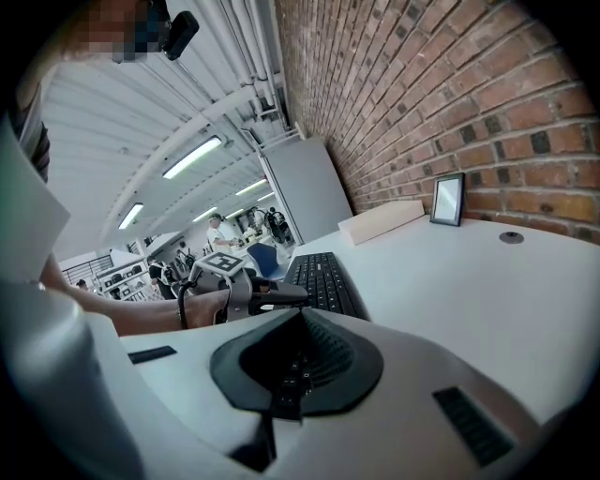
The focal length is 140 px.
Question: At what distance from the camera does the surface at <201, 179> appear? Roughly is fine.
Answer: roughly 3.2 m

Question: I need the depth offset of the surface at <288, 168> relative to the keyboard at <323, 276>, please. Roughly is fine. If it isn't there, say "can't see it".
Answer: roughly 0.8 m

